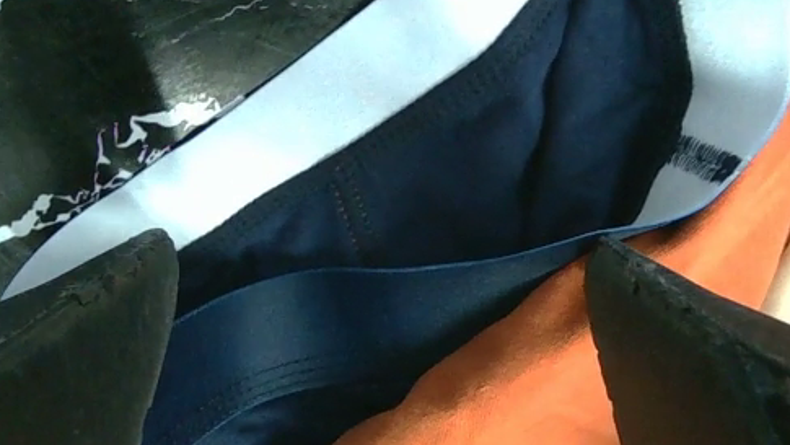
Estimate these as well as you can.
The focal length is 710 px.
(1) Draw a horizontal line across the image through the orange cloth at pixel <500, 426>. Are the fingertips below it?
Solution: no
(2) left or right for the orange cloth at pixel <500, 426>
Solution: right
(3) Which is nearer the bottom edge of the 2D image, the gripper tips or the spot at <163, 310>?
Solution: the spot at <163, 310>
